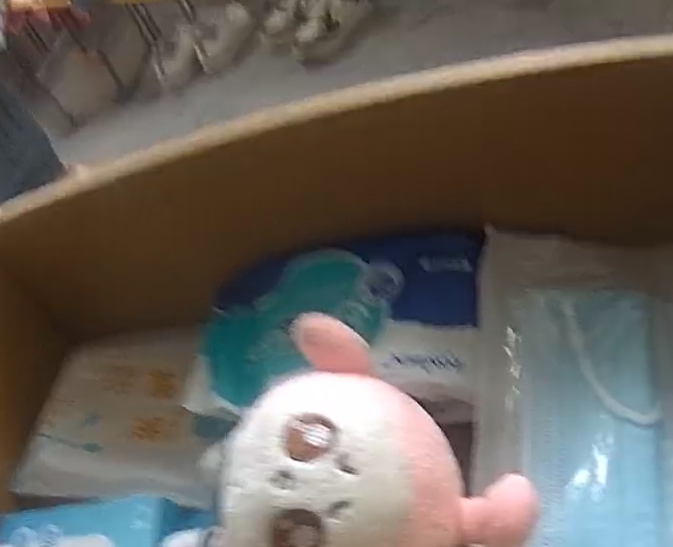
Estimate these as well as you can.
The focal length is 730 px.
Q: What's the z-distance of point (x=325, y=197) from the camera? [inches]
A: 12.7 in
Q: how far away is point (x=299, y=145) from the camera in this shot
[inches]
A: 11.9 in
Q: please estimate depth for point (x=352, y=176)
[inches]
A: 12.2 in
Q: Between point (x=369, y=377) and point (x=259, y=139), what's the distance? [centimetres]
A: 10.8 cm
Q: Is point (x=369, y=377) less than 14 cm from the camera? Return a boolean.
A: false
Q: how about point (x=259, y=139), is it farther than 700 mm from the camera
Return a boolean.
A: false
